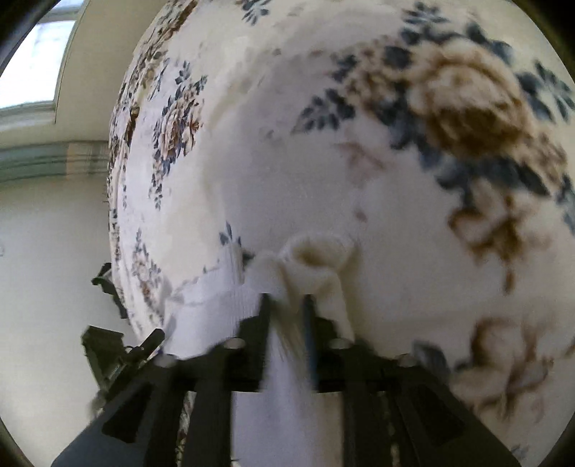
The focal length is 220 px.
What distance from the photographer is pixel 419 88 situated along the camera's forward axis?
99mm

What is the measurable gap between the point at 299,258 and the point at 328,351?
0.086 meters

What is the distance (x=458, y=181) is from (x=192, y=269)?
0.291 m

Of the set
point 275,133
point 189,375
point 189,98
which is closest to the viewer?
point 189,375

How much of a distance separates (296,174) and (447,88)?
0.131m

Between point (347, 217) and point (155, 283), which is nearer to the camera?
point (347, 217)

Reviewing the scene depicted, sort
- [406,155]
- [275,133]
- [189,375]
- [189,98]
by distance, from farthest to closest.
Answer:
[189,98] → [275,133] → [406,155] → [189,375]

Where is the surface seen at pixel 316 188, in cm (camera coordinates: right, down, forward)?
(2.2, -3.9, 15.6)

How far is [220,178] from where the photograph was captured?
8.52 inches

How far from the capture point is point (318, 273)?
0.152 meters

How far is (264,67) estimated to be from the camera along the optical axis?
0.168 metres

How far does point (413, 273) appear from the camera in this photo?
11.9 centimetres

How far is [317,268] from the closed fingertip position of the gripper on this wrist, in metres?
0.036

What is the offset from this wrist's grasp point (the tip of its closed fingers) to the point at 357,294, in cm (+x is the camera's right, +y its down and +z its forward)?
(4.8, -0.1, 1.4)

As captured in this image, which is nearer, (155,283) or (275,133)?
(275,133)

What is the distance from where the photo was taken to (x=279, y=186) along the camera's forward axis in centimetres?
17.4

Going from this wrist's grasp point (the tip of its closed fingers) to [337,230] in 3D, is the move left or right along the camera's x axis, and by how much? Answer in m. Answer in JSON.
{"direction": "right", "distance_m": 0.034}

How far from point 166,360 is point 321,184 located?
0.461 ft

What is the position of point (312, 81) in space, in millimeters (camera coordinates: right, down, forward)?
(21, -129, 143)

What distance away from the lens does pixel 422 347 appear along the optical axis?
117mm

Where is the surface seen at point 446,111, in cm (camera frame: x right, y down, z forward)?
(10.0, -8.1, 9.3)

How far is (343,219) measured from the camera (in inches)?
5.69

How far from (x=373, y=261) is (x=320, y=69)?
0.153 meters

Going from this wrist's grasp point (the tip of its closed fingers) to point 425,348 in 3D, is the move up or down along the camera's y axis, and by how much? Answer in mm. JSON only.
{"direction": "down", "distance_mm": 36}

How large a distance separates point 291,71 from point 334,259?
0.163 m

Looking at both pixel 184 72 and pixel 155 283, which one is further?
pixel 155 283

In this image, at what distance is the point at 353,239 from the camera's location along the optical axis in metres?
0.141
